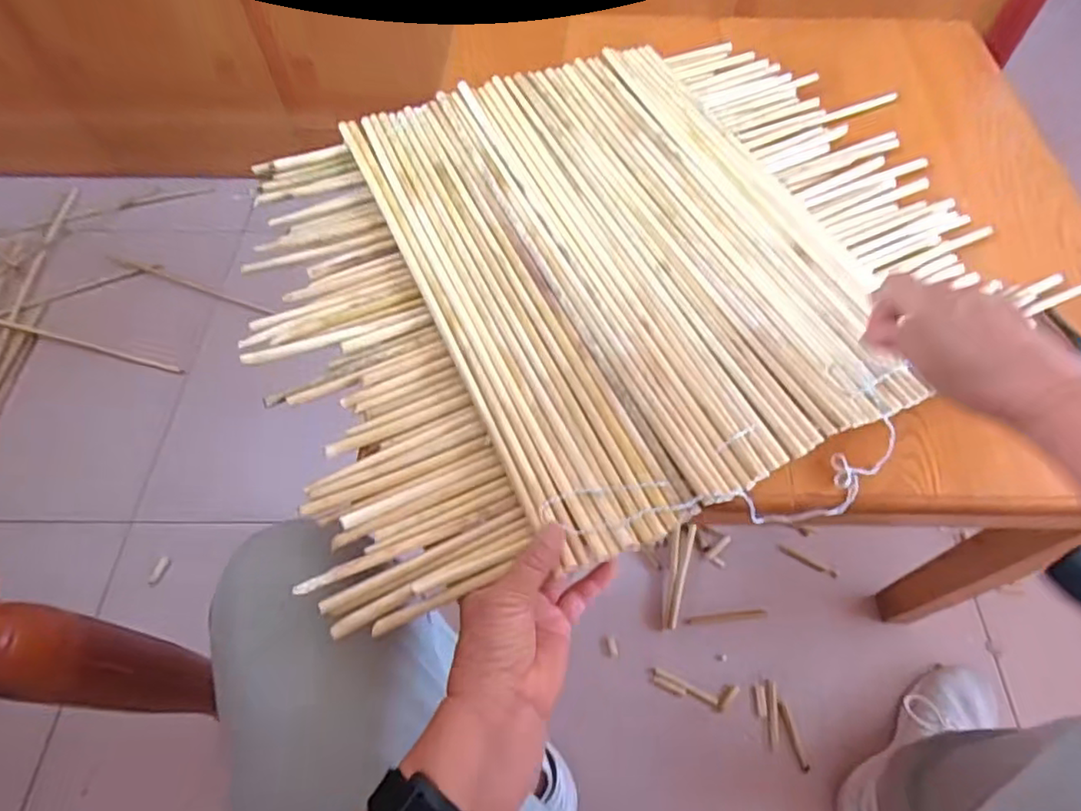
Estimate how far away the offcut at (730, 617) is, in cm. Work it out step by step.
Opposite edges: (682, 622), (767, 612)
Actual span ≈ 11.7 cm
Span in pixels = √((767 − 682)² + (622 − 612)²) = 86 px
Focal length ≈ 610 px
Depth = focal length × actual span / span in pixels = 610 × 11.7 / 86 = 83.0 cm
